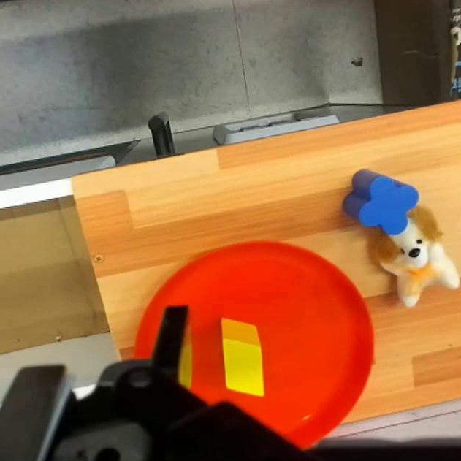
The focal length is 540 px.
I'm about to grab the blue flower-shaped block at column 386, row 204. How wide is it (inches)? 1.7 in
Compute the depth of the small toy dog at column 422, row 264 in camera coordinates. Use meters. 0.371 m
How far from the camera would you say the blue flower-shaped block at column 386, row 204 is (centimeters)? 36.0 cm
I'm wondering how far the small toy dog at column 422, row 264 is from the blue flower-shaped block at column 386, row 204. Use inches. 2.0 in
